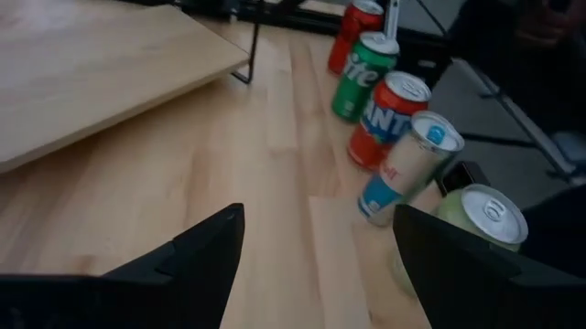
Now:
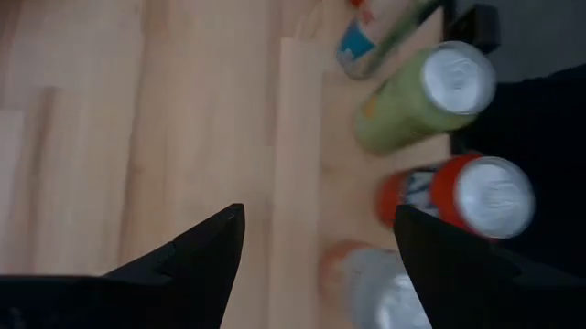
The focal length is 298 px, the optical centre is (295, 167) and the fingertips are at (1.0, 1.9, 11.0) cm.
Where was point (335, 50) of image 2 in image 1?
[357, 205]
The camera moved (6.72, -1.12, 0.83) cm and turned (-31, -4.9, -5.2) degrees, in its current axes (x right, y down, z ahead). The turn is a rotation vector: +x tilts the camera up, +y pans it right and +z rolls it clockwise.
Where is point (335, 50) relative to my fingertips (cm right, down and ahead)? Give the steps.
Match in image 1: (357, 205)
Lens distortion: small
With the camera's turn undone = (357, 205) rotated by (31, 4.9, 5.2) degrees = (395, 43)
Disparity in x = 395 − 335 = 60 px
Pixels from centre = 395 − 295 = 100 px
Depth = (focal length × move right − pixels from centre × move ahead) / disparity = (298 × 6.72 − 100 × 0.83) / 60 = (2002.56 − 83) / 60 = 1919.56 / 60 = 32.0 cm
Right of the camera ≈ 4.4 cm
Down from the camera ≈ -12.7 cm
From the fingertips = (right, down, depth) − fingertips = (4.4, -12.7, 32.0) − (1.0, 1.9, 11.0) = (3.4, -14.6, 21.0) cm
Is that point where the fingertips would close? no
